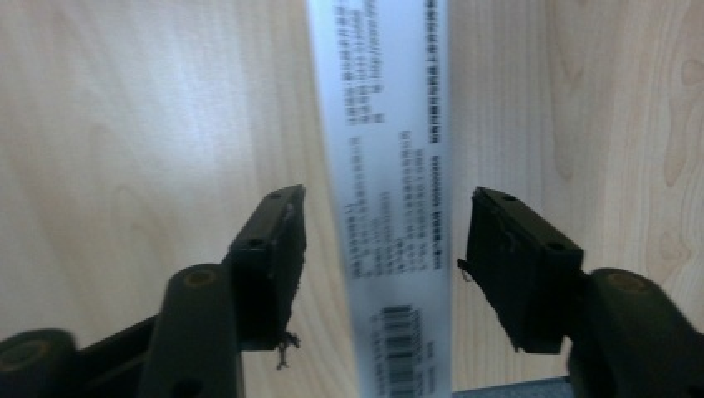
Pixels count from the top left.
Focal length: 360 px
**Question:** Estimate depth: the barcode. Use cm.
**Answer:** About 10.1 cm.

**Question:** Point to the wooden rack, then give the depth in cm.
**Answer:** I can't find the wooden rack in this picture.

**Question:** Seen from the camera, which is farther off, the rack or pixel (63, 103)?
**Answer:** This photo doesn't show any rack.

